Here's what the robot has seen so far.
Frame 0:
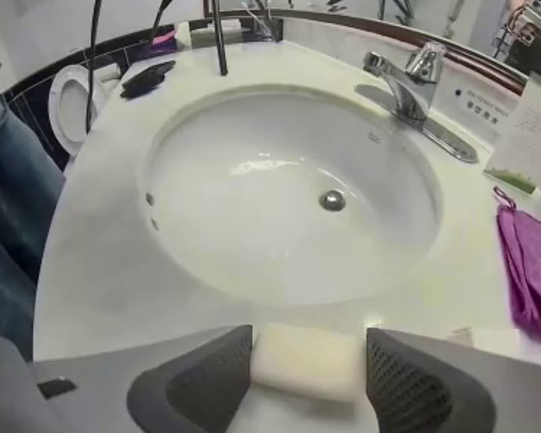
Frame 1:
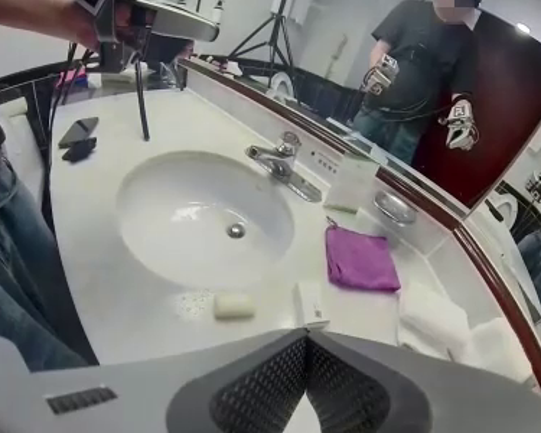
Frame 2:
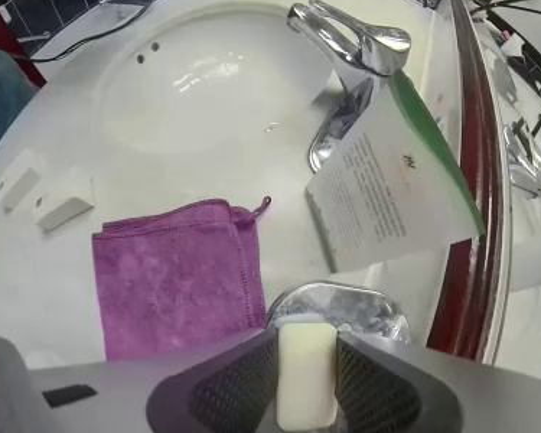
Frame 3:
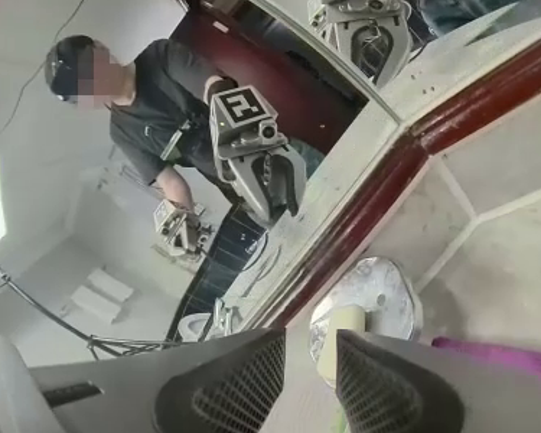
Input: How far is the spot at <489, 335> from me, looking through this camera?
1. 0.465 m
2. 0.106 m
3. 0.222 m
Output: 2
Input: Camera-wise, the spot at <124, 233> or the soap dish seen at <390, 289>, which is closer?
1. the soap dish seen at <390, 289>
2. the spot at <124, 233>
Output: 1
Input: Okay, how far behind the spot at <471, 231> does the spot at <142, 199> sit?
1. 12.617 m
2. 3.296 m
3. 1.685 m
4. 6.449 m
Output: 3
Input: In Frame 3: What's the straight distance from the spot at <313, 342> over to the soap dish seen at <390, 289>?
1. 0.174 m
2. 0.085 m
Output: 2
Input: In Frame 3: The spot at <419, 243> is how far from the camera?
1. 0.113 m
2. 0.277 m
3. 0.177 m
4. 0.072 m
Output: 3
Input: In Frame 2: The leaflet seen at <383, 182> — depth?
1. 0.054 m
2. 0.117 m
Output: 2
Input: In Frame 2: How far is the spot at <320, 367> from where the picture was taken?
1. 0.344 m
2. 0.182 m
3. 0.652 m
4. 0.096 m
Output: 4
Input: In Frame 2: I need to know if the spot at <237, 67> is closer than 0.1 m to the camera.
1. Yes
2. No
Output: 2
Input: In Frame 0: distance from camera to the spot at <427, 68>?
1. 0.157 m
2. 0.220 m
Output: 2
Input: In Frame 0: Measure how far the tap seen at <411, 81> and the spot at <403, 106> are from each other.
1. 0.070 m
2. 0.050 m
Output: 2
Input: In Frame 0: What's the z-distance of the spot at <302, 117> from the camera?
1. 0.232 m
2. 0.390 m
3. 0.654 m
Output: 2
